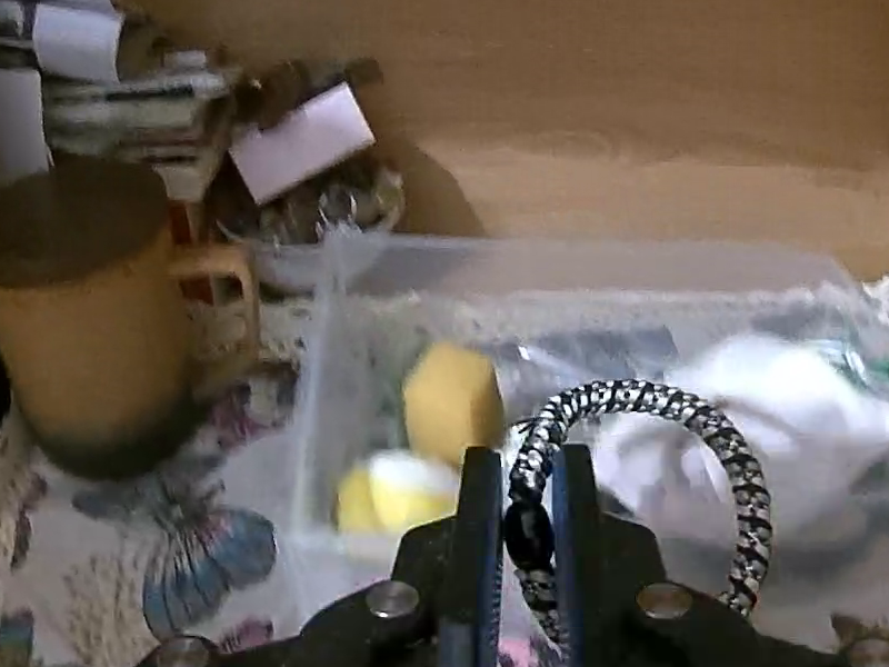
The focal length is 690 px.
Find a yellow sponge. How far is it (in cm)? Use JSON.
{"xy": [452, 402], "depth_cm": 22.4}
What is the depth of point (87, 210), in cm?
21.7
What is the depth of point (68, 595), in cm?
19.5
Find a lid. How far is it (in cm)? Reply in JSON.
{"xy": [58, 227], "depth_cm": 20.6}
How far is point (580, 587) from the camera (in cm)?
8.6
